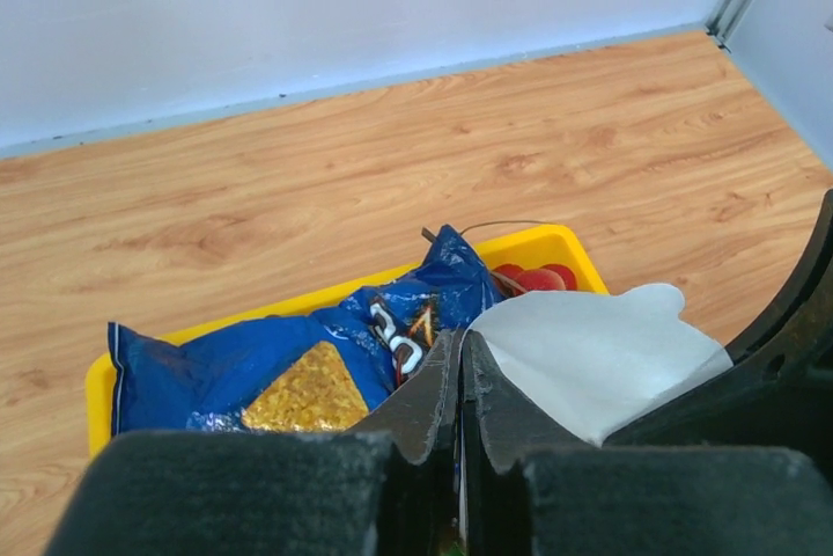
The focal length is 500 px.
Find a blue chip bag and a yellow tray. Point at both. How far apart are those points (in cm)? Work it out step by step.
Blue chip bag: pixel (188, 387), depth ~ 27.3 cm
Yellow tray: pixel (546, 243), depth ~ 42.4 cm
Difference in the image plane ~ 23.9 cm
Depth difference = 42.4 - 27.3 = 15.1 cm
Total distance = sqrt(difference in the image plane**2 + depth difference**2) = sqrt(23.9**2 + 15.1**2) = 28.3 cm
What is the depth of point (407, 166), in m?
0.521
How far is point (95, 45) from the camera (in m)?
0.451
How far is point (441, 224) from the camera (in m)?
0.490
